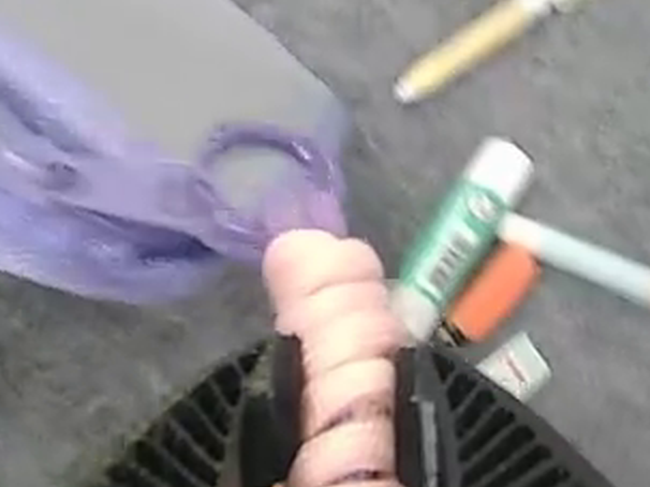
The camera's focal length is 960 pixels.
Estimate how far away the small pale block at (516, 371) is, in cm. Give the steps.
Physical size ≈ 1.9 cm
Opposite edges: (499, 348), (533, 393)
Apparent size = sqrt((533 - 499)^2 + (393 - 348)^2) = 56 px
Depth = focal length * physical size / apparent size = 960 * 1.9 / 56 = 32.6 cm
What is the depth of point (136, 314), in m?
0.30
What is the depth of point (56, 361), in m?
0.29
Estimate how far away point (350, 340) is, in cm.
13.2
